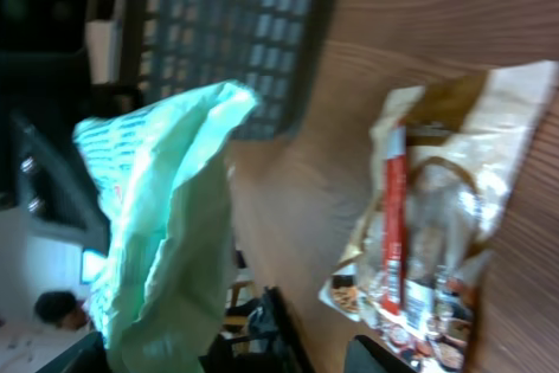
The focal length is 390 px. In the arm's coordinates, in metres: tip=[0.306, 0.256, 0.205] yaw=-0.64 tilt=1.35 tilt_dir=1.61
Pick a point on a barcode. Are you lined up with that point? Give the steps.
Barcode: pixel (392, 268)
Where the gripper would land, going straight down: right of the picture
Offset right in the picture ≈ -0.136 m
Offset up in the picture ≈ 0.077 m
Picture right, in the arm's axes = (cos(yaw), sin(yaw)) = (cos(-0.64), sin(-0.64)) = (0.802, -0.597)
Picture up, in the arm's axes = (-sin(yaw), cos(yaw)) = (0.597, 0.802)
Move = offset right · picture right + offset up · picture up = -0.136 · (0.802, -0.597) + 0.077 · (0.597, 0.802) = (-0.063, 0.143) m
Target = tip + move = (0.306, 0.256) + (-0.063, 0.143) = (0.243, 0.399) m
Length of the move = √((-0.063)² + 0.143²) = 0.156 m
Lined up (within 0.02 m)? 0.156 ≥ 0.02, so no
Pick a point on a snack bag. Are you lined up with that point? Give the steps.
Snack bag: pixel (468, 117)
Where the gripper would land, going straight down: right of the picture
Offset right in the picture ≈ -0.057 m
Offset up in the picture ≈ 0.169 m
Picture right, in the arm's axes = (cos(yaw), sin(yaw)) = (cos(-0.64), sin(-0.64)) = (0.802, -0.597)
Picture up, in the arm's axes = (-sin(yaw), cos(yaw)) = (0.597, 0.802)
Move = offset right · picture right + offset up · picture up = -0.057 · (0.802, -0.597) + 0.169 · (0.597, 0.802) = (0.055, 0.170) m
Target = tip + move = (0.306, 0.256) + (0.055, 0.170) = (0.361, 0.426) m
Length of the move = √(0.055² + 0.170²) = 0.179 m
Lined up (within 0.02 m)? 0.179 ≥ 0.02, so no
